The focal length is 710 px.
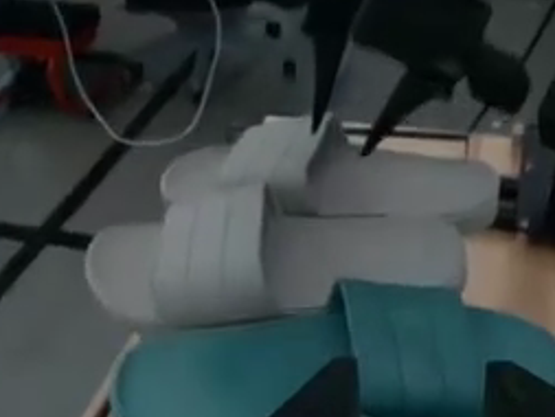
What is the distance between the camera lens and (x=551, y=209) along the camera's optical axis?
0.718 metres

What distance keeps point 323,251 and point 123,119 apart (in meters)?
2.331

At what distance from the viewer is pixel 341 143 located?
1.828 feet

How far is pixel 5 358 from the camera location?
181.4cm

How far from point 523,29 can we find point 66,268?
6.836ft

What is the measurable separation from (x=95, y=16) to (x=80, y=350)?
145.0 cm

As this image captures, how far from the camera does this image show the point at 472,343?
383 millimetres

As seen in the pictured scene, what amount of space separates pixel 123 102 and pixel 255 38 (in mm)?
664

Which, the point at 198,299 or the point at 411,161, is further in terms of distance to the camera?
the point at 411,161

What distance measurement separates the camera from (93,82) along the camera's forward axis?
109.75 inches

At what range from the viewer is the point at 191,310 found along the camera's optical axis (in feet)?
1.481

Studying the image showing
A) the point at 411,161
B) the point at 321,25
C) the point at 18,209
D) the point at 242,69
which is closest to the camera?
the point at 321,25

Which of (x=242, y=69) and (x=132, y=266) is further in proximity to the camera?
(x=242, y=69)

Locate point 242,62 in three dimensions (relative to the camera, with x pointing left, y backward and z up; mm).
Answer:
(132, -2974, 584)

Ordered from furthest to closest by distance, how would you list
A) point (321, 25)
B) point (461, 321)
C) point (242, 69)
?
point (242, 69) → point (321, 25) → point (461, 321)

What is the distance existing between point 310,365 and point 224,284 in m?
0.080

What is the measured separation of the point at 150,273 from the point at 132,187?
1.922 m

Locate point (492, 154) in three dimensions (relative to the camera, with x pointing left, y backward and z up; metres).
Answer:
(-0.263, -0.852, 0.066)

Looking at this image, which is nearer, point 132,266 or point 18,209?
point 132,266

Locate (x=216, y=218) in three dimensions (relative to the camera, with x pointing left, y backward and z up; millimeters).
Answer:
(39, -479, -7)

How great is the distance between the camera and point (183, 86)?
9.427 ft

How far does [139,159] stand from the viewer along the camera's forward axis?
98.12 inches

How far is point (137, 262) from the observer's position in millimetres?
492
